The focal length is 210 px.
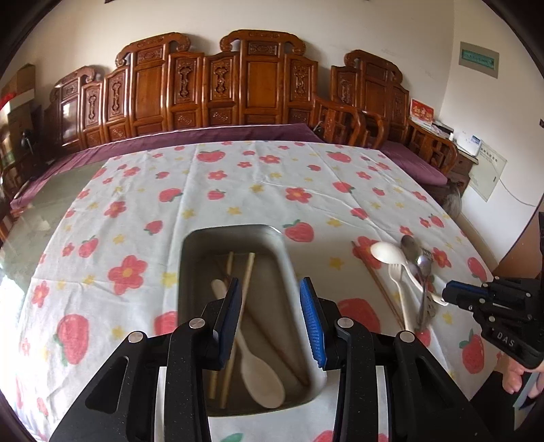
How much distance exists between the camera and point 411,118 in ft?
4.021

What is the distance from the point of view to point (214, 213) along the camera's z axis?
357 mm

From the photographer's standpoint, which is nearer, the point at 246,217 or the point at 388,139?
the point at 246,217

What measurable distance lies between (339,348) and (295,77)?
4.525 feet

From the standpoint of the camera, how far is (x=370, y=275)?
28.4 cm

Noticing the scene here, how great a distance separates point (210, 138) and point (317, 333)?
1.035m

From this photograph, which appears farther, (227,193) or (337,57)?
(337,57)

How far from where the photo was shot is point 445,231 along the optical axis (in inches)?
15.15

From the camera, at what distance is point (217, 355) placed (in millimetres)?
66

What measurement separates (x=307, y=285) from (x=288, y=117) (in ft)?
4.196

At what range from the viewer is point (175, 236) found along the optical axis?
0.309 metres

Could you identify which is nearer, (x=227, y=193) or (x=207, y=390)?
(x=207, y=390)

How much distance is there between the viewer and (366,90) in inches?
43.40

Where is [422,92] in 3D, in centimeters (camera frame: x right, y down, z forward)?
(128.3, -118.1, 112.7)

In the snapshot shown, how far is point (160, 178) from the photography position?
433 millimetres

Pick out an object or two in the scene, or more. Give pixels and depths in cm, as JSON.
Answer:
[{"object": "long grey metal tray", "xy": [190, 272], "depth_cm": 24.6}]

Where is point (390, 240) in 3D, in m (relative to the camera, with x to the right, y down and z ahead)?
(0.220, 0.018, 0.342)

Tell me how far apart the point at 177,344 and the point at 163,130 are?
1343 millimetres
